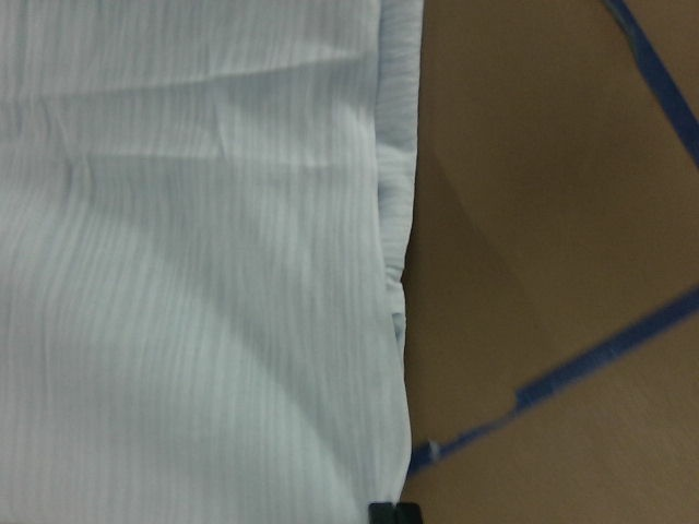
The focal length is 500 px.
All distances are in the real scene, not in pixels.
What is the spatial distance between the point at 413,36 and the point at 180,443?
19.3 cm

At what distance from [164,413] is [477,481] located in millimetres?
135

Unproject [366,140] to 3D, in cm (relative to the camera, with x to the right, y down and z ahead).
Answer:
(0.7, -5.0, 21.2)

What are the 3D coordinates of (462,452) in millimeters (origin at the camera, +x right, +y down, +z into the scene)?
(48, 82, 216)

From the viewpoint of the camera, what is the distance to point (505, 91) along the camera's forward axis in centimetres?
21.1

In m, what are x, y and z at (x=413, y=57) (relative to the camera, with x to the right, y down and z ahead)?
(0.026, -0.085, 0.212)

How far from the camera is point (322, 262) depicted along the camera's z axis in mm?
207

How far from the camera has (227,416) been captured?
20.2 cm

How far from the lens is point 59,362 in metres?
0.215

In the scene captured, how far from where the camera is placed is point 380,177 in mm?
211

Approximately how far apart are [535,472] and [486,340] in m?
0.060

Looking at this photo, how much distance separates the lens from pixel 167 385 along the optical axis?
0.208 meters

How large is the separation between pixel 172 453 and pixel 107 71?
16.2cm

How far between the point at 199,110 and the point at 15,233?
94mm

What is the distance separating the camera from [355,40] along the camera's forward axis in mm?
211

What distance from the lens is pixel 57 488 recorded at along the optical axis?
215 mm

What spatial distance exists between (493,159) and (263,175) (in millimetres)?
97

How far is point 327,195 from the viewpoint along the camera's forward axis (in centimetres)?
21.0
